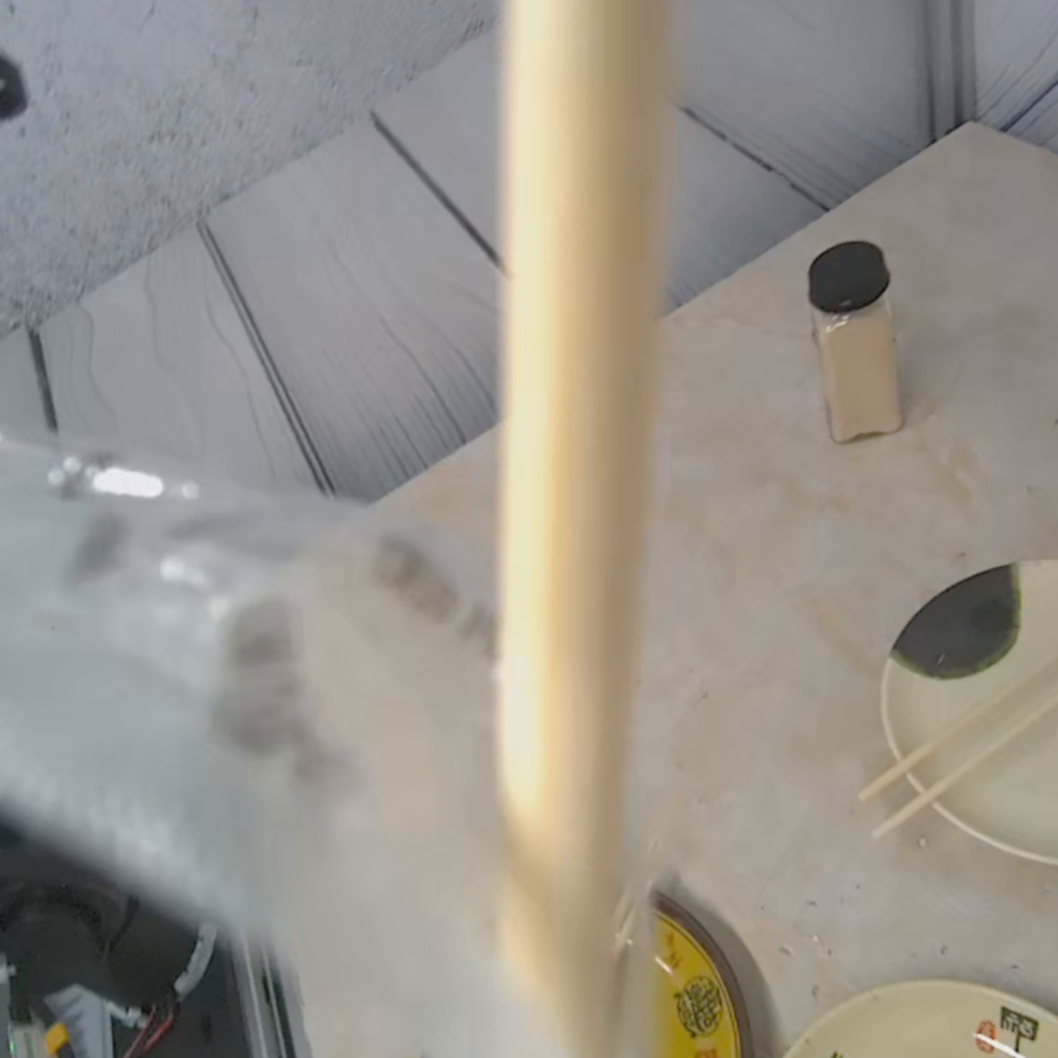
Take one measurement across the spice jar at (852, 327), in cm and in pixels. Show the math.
True span ≈ 10.8 cm
Endpoints: (845, 243), (861, 436)
Span in the image = √((861 − 845)² + (436 − 243)²) = 194 px
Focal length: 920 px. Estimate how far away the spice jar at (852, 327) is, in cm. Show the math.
Depth = focal length × true span ÷ span in the image = 920 × 10.8 ÷ 194 = 51.2 cm
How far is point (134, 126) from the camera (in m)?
0.544
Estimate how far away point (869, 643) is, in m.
0.479
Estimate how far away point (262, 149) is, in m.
0.577
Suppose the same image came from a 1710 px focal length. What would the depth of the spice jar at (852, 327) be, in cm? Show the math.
Depth = focal length × true span ÷ span in the image = 1710 × 10.8 ÷ 194 = 95.2 cm
